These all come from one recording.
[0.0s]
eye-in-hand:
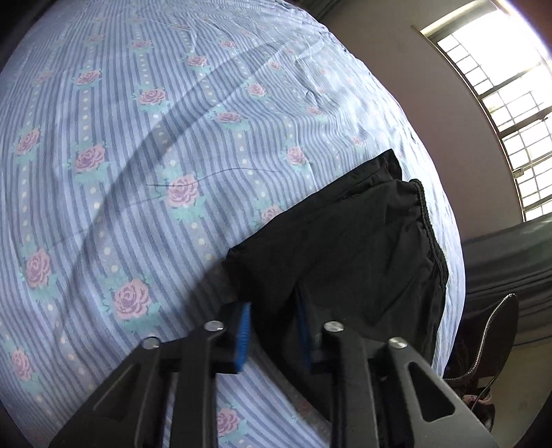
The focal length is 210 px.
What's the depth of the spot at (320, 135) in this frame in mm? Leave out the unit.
194
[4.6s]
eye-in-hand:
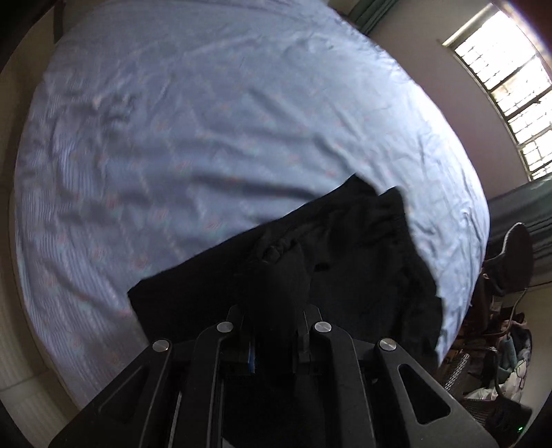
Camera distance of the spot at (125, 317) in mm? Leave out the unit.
186
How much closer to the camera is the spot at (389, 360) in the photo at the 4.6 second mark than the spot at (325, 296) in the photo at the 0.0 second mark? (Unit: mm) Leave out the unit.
84
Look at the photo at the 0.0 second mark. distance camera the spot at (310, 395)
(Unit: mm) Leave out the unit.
111
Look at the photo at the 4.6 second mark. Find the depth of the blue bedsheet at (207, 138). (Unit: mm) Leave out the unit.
269
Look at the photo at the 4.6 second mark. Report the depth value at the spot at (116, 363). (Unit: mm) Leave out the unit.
165
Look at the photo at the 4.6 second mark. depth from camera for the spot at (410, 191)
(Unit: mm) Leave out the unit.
391
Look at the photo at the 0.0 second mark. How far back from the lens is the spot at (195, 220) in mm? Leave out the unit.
113
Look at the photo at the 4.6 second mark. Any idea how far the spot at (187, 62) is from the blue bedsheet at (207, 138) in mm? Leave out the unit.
234
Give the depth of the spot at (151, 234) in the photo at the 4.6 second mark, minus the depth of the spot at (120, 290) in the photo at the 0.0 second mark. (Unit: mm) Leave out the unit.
137
